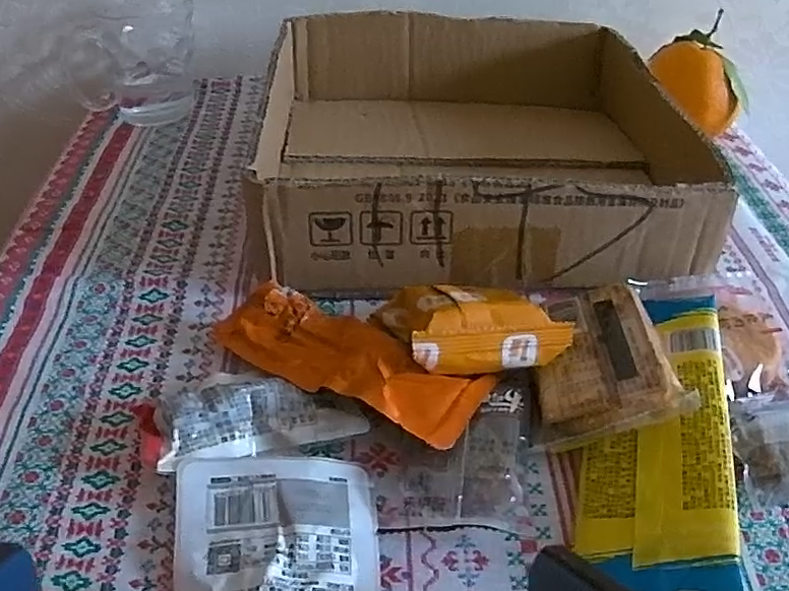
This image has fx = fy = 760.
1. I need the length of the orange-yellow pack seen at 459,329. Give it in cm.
Taking its longest dimension, the orange-yellow pack seen at 459,329 measures about 7.9 cm.
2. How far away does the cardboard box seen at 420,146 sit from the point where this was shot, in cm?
From the lens, the cardboard box seen at 420,146 is about 48.3 cm away.
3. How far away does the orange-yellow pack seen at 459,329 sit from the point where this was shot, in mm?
Looking through the camera, the orange-yellow pack seen at 459,329 is about 303 mm away.
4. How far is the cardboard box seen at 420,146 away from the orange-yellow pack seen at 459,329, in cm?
From the cardboard box seen at 420,146 to the orange-yellow pack seen at 459,329 it is 22.4 cm.
